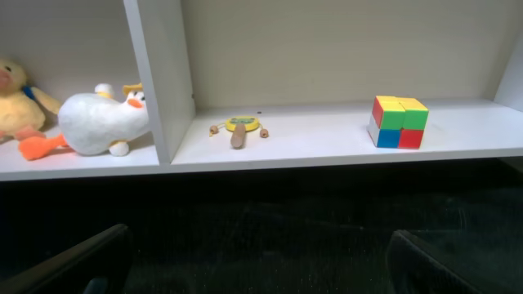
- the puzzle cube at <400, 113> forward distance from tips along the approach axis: 22cm
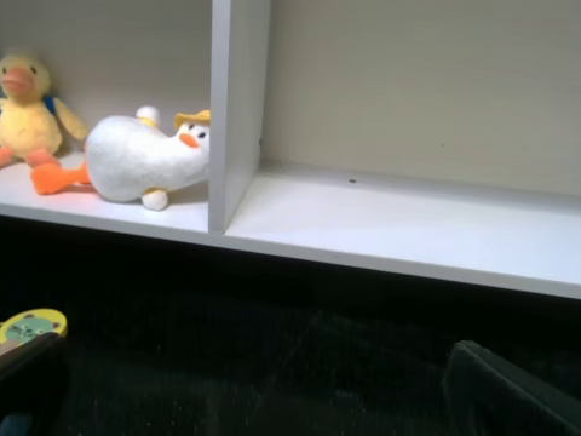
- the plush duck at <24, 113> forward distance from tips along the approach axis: 34cm
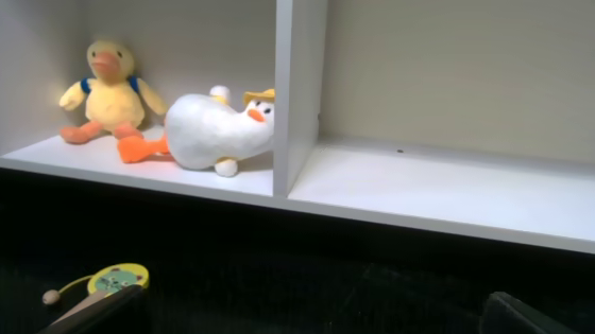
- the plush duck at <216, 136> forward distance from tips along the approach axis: 25cm
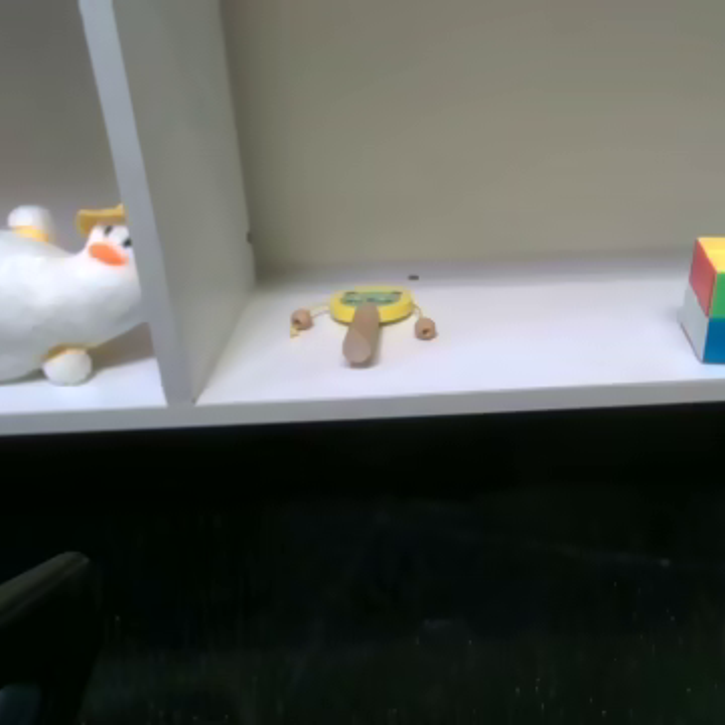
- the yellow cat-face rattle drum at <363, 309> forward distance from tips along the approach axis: 28cm
